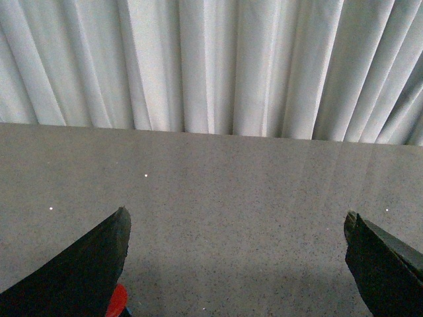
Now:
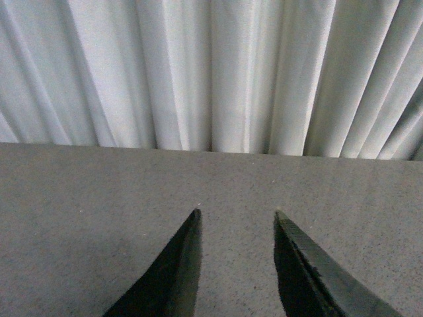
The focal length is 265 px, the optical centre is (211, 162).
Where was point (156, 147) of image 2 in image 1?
[185, 131]
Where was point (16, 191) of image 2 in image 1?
[74, 160]
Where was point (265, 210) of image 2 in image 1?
[282, 177]
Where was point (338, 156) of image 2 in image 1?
[342, 140]
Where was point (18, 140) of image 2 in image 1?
[66, 124]
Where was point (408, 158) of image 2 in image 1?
[402, 143]
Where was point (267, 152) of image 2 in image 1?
[280, 135]
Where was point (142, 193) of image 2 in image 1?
[179, 164]
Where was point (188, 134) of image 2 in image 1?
[213, 119]
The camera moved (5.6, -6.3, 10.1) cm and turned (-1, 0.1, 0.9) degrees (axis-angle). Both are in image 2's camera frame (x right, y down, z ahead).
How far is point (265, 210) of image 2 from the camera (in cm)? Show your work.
Match in image 1: (282, 177)
Lens distortion: small
Corrected for the turn = (282, 177) rotated by (1, -0.1, -0.9) degrees = (282, 171)
Parallax in y = 171 - 210 = -39 px
Pixels from centre = 171 - 162 = 9 px
Depth = (focal length · move down - pixels from centre · move ahead) / parallax = (265 · (-6.3) - 9 · 10.1) / (-39) = (-1669.5 - 90.9) / (-39) = -1760.4 / (-39) = 45.1 cm
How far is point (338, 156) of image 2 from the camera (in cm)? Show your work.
Match in image 1: (342, 140)
Lens distortion: small
Corrected for the turn = (342, 140) rotated by (1, -0.1, -0.9) degrees = (341, 133)
Parallax in y = 133 - 156 = -23 px
Pixels from centre = 133 - 162 = -29 px
Depth = (focal length · move down - pixels from centre · move ahead) / parallax = (265 · (-6.3) - (-29) · 10.1) / (-23) = (-1669.5 - (-292.9)) / (-23) = -1376.6 / (-23) = 59.9 cm
